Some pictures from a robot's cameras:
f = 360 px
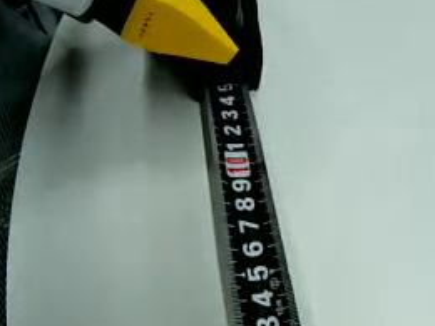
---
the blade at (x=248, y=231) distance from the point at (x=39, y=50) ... 10.1 inches.
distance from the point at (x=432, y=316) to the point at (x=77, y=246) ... 6.3 inches.
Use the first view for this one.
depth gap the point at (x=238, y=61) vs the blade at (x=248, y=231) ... 1.8 inches.
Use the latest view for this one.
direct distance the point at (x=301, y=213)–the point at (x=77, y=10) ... 5.1 inches.
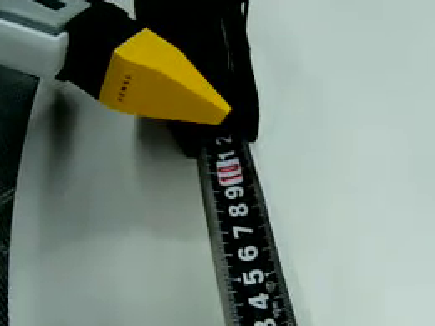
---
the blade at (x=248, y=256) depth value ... 5.0 inches.
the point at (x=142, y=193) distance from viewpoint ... 6.7 inches.
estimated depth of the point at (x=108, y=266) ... 6.1 inches.
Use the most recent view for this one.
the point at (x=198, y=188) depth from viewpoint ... 6.5 inches.
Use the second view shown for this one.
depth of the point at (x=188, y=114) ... 5.5 inches.
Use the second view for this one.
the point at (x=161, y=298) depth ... 5.6 inches.
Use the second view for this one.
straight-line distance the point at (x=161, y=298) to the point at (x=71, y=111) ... 5.6 inches.
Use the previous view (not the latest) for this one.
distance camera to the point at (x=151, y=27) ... 5.6 inches.
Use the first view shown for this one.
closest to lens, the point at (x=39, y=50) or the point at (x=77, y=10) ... The point at (x=77, y=10).
